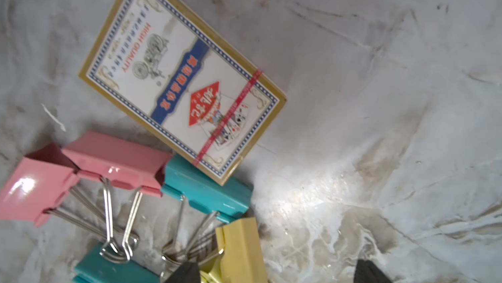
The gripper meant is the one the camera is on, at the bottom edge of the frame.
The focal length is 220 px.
1. Please report the distance between the fingertips and the teal binder clip at pixel column 188, row 184. Reply in plain English.
Distance from the fingertips to the teal binder clip at pixel column 188, row 184: 6.9 centimeters.
2. How much higher or lower than the tool line is the pink clip at pixel column 111, row 157, as seen by the wrist camera? Use a full sentence.
In tool coordinates, the vertical delta from the gripper's pointing axis to the pink clip at pixel column 111, row 157 is 2.7 centimeters up.
3. left or right to line up w/ the pink clip at pixel column 111, row 157? Use a full sentence.
In this image, the pink clip at pixel column 111, row 157 sits on the gripper's left.
4. how far is the pink clip at pixel column 111, row 157 in front of gripper along the direction its pointing
Use a full sentence.
For the fingertips to be even with the pink clip at pixel column 111, row 157, the arm must advance 4.4 centimeters.
